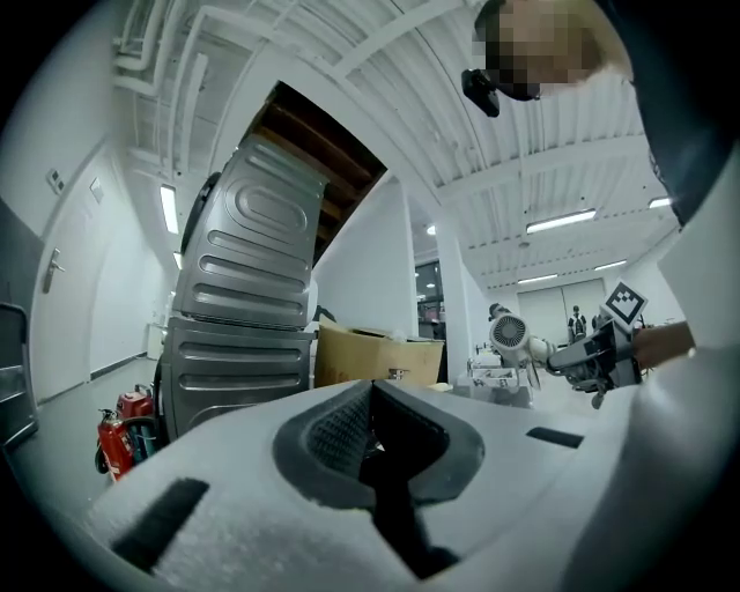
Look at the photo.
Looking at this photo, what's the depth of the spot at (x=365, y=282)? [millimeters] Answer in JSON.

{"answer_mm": 1669}

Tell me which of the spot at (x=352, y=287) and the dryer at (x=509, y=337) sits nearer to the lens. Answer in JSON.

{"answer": "dryer at (x=509, y=337)"}

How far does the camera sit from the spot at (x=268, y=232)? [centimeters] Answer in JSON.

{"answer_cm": 60.1}

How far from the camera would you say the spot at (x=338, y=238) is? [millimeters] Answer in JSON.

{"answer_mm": 2172}

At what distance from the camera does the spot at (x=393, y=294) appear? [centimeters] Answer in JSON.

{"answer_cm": 144.0}

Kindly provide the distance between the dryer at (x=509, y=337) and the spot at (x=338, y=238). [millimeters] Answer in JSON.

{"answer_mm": 2178}

